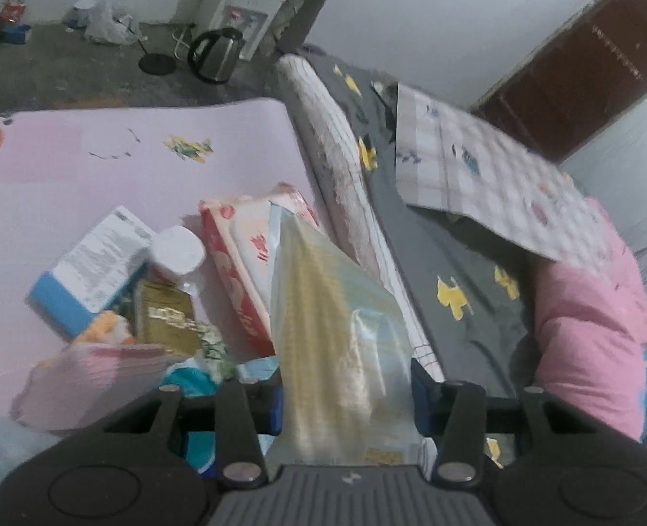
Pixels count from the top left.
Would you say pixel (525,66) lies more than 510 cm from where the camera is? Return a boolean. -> false
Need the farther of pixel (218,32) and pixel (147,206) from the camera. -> pixel (218,32)
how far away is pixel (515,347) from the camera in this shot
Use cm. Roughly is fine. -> 53 cm
